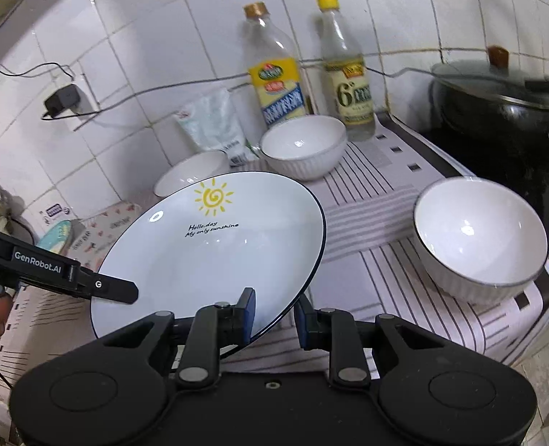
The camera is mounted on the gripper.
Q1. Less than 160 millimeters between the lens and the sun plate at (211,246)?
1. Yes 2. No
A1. 2

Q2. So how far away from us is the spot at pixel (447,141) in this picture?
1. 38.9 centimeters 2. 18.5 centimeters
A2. 1

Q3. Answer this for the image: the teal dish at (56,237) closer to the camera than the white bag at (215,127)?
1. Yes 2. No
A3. 2

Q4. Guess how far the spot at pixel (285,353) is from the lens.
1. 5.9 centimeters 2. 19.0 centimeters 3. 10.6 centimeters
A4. 2

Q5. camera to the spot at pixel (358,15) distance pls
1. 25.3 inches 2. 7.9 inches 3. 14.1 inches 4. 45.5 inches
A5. 3

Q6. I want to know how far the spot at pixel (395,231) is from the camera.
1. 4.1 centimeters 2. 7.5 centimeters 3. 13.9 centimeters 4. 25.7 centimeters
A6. 4

